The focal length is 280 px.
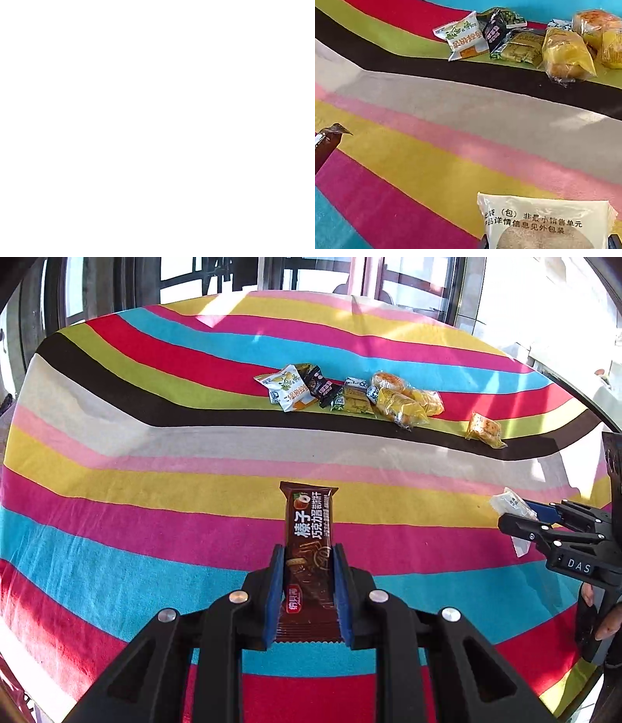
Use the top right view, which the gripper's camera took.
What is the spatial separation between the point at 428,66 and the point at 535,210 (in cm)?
28.6

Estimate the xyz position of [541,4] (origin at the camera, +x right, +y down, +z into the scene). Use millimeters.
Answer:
(89, -171, 358)

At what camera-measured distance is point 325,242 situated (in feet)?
0.578

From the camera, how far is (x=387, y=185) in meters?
0.200

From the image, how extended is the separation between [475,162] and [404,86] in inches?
6.95

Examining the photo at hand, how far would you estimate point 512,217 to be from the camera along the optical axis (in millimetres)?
105

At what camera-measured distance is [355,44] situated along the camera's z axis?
440mm

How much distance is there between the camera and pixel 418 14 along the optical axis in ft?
1.474

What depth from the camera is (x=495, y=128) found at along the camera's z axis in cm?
21.4

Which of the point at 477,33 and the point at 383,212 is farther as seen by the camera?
the point at 477,33

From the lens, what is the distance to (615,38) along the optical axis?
227 mm

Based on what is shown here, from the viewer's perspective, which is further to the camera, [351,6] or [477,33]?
[351,6]

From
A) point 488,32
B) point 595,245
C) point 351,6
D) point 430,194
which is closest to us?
point 595,245

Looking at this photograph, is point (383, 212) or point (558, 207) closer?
point (558, 207)

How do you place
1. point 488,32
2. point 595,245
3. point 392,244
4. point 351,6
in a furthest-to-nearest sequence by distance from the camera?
point 351,6
point 488,32
point 392,244
point 595,245

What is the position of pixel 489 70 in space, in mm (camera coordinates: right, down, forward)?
(20, -58, 298)

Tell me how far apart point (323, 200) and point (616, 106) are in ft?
0.839

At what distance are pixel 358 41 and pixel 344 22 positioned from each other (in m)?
0.051

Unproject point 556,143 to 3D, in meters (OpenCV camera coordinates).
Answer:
(0.060, 0.013, 0.183)

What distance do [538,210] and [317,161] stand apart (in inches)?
7.20

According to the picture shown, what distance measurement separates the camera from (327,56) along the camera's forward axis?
431 millimetres

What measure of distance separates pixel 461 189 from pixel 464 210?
16 mm

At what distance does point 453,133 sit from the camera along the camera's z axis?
22.5 centimetres
